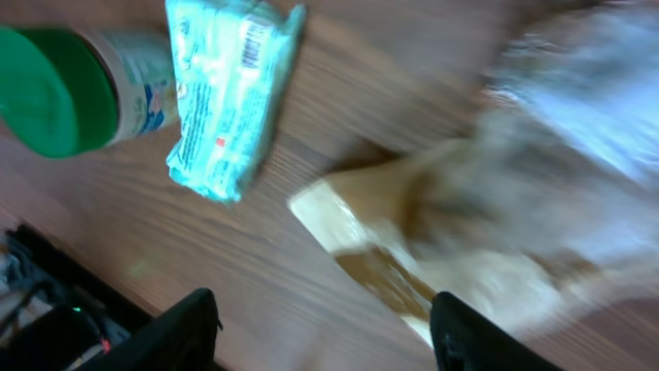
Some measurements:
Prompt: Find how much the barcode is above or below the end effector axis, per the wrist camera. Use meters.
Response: up by 0.072

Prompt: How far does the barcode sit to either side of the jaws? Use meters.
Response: left by 0.033

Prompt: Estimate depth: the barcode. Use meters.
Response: 0.158

